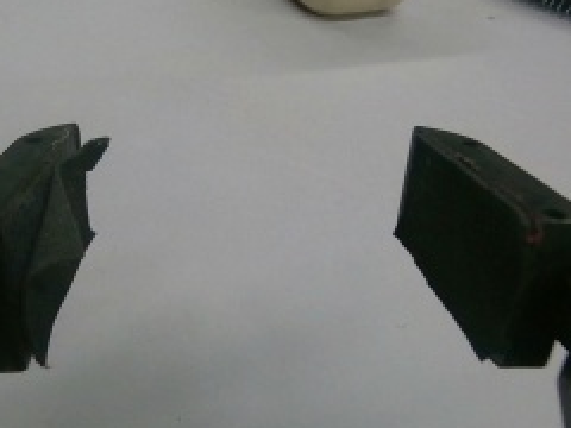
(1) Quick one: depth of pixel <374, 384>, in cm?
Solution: approximately 15.7 centimetres
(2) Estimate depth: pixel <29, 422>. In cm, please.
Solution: approximately 12.2 centimetres
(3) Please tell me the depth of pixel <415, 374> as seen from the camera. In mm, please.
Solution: approximately 163 millimetres
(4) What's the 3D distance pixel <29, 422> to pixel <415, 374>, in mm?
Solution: approximately 110 millimetres
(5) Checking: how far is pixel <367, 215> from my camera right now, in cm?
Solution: approximately 20.7 centimetres
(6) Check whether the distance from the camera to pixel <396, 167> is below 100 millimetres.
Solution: no
